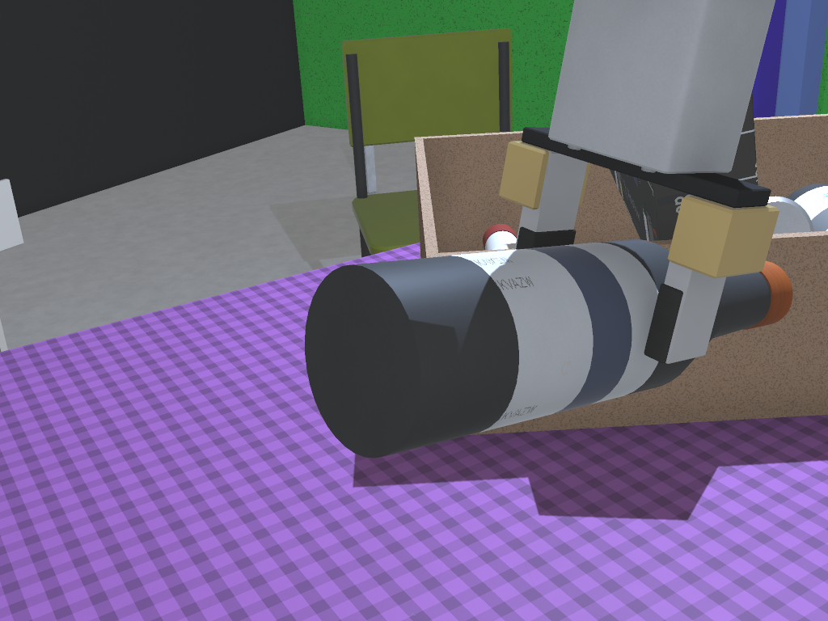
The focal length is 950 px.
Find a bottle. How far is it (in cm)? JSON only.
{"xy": [497, 338], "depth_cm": 28.9}
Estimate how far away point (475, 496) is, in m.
0.534
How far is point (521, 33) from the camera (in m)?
4.412
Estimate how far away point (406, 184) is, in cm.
417.0
